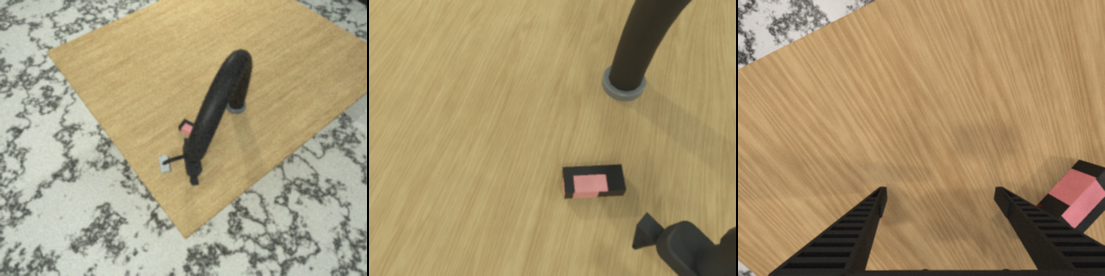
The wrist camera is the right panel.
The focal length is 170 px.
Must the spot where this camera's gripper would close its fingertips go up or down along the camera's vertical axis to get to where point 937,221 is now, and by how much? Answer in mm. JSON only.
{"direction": "down", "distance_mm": 43}

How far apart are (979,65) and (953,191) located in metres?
0.134

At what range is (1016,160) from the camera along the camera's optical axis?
197 millimetres

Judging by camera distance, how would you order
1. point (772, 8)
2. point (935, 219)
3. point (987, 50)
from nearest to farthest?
1. point (987, 50)
2. point (935, 219)
3. point (772, 8)

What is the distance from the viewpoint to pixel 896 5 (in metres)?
0.139

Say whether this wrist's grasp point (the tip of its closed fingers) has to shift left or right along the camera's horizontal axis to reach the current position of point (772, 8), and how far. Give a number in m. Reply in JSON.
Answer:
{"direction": "left", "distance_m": 0.567}

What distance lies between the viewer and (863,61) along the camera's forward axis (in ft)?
0.470

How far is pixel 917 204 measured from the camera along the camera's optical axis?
0.183m

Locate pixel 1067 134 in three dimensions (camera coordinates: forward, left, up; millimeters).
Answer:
(203, -175, 4)

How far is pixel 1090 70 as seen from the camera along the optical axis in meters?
0.191

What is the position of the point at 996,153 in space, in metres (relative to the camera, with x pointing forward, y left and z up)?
(0.189, -0.084, -0.017)

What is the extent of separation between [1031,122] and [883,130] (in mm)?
163

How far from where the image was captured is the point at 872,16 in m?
0.137

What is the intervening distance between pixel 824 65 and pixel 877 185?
4.60 inches

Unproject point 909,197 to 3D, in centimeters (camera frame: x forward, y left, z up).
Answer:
(17.9, 1.3, -6.3)

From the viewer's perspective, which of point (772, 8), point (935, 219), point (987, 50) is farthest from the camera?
point (772, 8)

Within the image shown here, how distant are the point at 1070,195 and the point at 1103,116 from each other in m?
0.106

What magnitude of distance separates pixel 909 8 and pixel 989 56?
0.085 m

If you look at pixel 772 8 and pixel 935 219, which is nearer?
pixel 935 219

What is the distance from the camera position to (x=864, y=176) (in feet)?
0.539

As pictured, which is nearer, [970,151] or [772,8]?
[970,151]

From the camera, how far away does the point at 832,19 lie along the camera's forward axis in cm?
66.7

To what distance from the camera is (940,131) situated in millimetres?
170

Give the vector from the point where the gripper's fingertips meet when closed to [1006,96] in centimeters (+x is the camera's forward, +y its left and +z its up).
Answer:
(1.7, -7.1, 9.5)

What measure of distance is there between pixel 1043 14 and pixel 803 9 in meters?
0.826

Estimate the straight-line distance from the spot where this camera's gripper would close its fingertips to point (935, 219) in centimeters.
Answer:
5.2
